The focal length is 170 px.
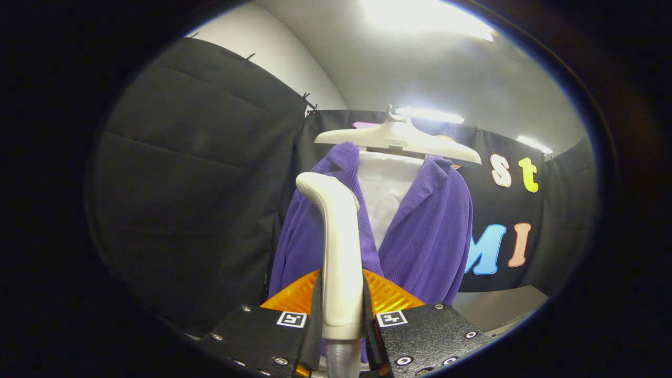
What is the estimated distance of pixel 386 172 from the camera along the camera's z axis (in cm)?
30.9

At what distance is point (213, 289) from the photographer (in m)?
0.546

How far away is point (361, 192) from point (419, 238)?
0.136 meters

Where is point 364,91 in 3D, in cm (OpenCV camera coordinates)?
(42.0, -215.7, 255.4)

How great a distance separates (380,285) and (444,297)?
260 mm

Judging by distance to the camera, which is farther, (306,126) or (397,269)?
(306,126)

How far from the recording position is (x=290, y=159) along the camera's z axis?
96.4 cm

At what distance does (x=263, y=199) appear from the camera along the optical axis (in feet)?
2.643

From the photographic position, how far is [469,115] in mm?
2096

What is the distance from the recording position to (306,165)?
2.921 ft

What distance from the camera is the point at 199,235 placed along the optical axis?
540 millimetres

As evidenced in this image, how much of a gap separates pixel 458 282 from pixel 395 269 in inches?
5.78

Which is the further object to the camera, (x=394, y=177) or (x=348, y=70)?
(x=348, y=70)

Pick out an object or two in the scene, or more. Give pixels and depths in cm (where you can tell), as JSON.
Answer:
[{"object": "purple corduroy jacket", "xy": [420, 231], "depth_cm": 25.7}, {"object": "white backing board", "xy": [385, 194], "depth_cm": 30.4}, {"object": "white hanger", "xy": [399, 137]}, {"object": "garment steamer", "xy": [338, 246], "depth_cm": 12.1}]

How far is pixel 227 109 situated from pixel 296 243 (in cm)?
78.6

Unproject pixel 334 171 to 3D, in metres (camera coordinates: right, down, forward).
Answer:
(-0.013, -0.048, 0.298)

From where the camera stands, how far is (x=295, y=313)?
62 mm

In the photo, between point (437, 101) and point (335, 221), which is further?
point (437, 101)
